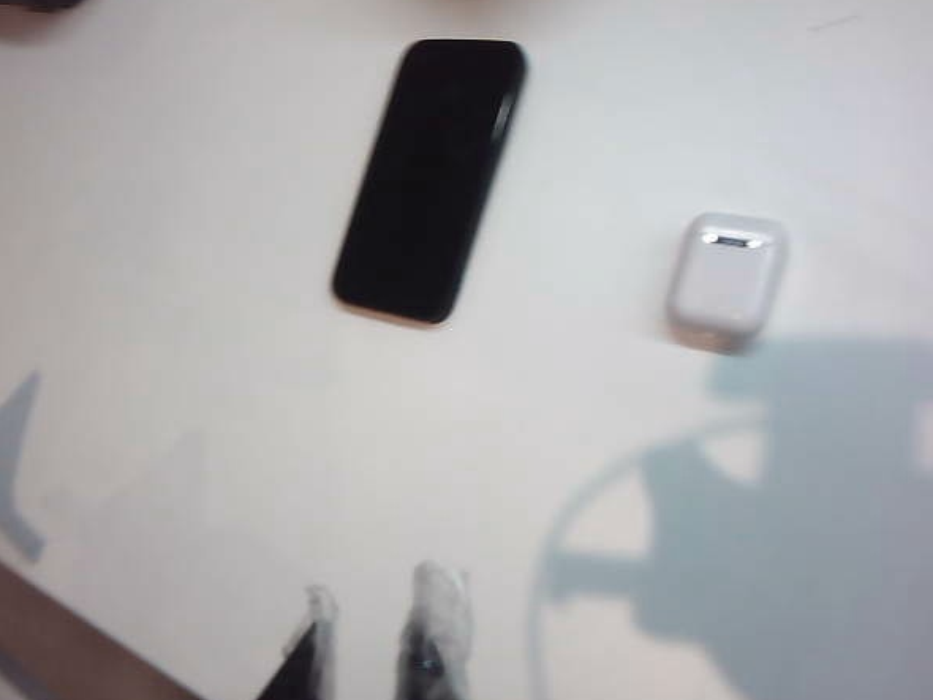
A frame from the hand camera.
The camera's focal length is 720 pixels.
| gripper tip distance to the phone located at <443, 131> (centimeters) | 35.9 |
